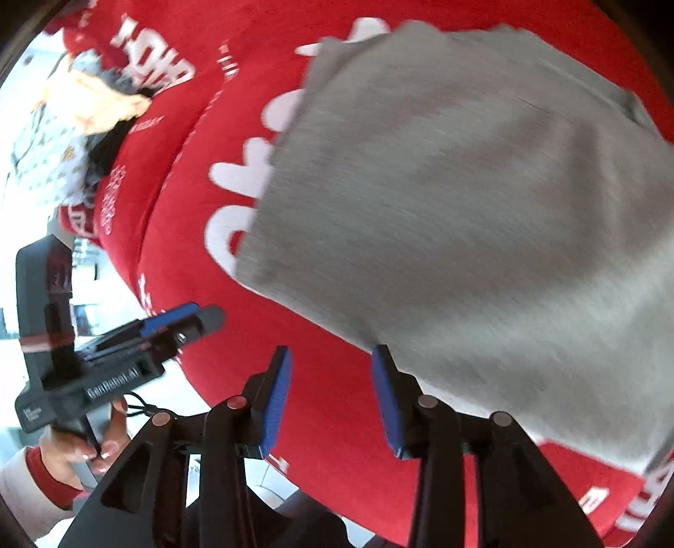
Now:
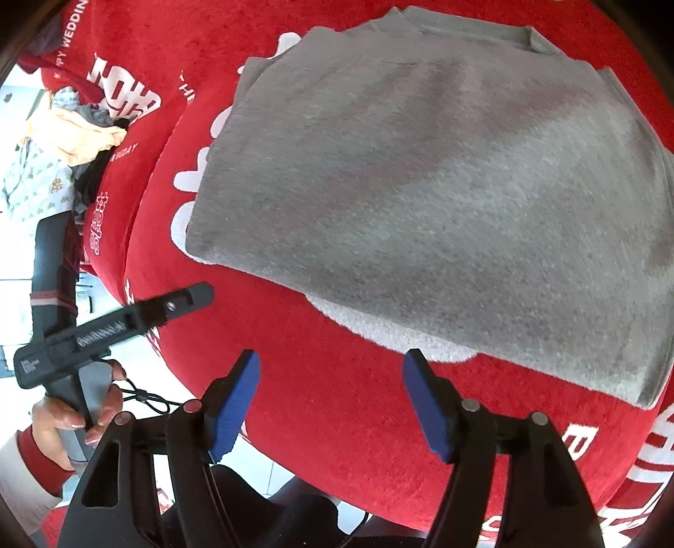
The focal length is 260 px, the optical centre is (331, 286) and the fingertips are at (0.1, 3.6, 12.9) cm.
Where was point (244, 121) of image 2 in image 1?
[327, 121]
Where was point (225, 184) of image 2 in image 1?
[298, 202]
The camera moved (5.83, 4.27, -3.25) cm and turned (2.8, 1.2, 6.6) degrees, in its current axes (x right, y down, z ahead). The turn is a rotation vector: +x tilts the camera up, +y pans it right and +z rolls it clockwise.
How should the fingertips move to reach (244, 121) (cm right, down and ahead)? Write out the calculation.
In image 1: (327, 121)
Lens distortion: too large to triangulate
Estimated depth ≈ 18.0 cm
Right of the camera ≈ -7.4 cm
Down from the camera ≈ -14.0 cm
From the fingertips = (right, down, depth) - fingertips = (-7.4, -14.0, 18.0) - (0.1, 3.6, 12.9) = (-7.5, -17.6, 5.1) cm
If I closed now, would that point be between the fingertips? no
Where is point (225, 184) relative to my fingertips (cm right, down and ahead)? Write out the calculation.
In image 1: (298, 202)
Lens distortion: too large to triangulate
Estimated depth ≈ 19.0 cm
Right of the camera ≈ -8.7 cm
Down from the camera ≈ -8.5 cm
From the fingertips = (right, down, depth) - fingertips = (-8.7, -8.5, 19.0) - (0.1, 3.6, 12.9) = (-8.8, -12.1, 6.1) cm
If I closed now, would that point be between the fingertips? no
